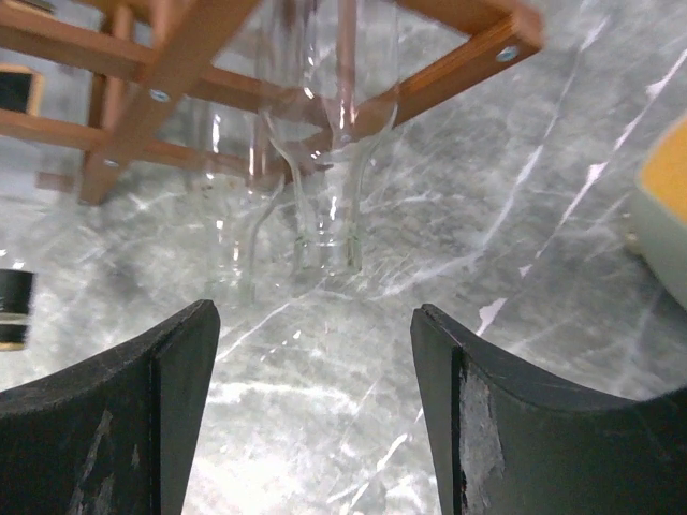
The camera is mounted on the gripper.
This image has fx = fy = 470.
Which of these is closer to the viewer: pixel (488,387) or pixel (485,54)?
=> Pixel (488,387)
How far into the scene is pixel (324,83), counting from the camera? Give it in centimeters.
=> Approx. 19.6 centimeters
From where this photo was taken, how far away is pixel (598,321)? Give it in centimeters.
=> Approx. 30.6 centimeters
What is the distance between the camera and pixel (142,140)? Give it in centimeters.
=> Approx. 26.0 centimeters
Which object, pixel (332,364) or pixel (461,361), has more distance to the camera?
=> Pixel (332,364)
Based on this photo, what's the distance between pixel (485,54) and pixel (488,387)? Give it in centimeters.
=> Approx. 15.4 centimeters
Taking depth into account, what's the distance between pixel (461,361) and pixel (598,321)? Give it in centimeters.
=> Approx. 25.6 centimeters
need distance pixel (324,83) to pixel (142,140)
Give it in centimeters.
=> Approx. 12.4 centimeters
